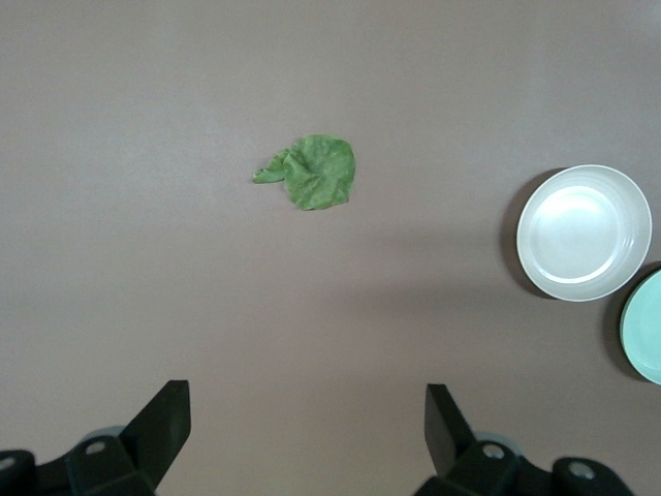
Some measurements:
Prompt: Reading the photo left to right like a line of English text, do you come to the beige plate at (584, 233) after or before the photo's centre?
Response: After.

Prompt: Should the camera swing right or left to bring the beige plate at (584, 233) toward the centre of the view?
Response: Right.

